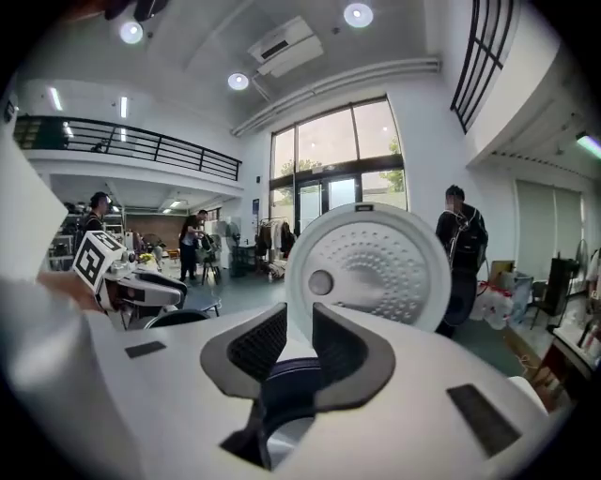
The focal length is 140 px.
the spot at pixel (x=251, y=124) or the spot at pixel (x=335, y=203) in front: the spot at pixel (x=335, y=203)
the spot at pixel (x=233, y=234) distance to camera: 349 centimetres
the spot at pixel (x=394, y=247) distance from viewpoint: 19 centimetres
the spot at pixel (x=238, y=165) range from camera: 446 centimetres
